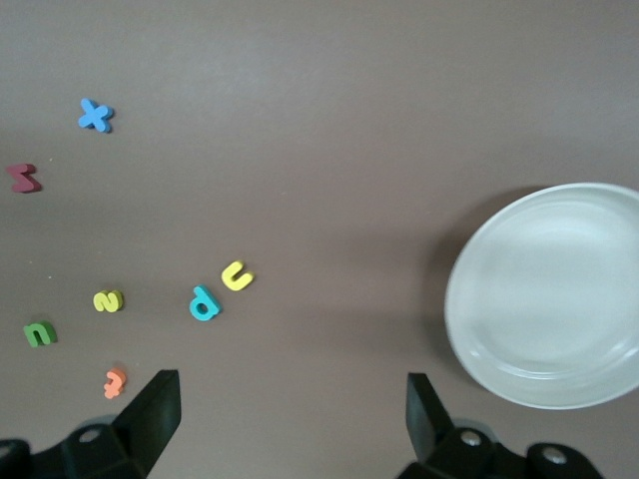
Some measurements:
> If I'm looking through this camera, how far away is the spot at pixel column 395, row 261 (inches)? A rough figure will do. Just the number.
14
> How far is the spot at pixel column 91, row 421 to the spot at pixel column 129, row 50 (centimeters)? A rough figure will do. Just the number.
38
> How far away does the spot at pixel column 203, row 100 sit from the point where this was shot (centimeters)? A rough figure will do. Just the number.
33
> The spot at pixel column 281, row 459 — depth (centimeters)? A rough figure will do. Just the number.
40
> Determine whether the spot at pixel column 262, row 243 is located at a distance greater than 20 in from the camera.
No.
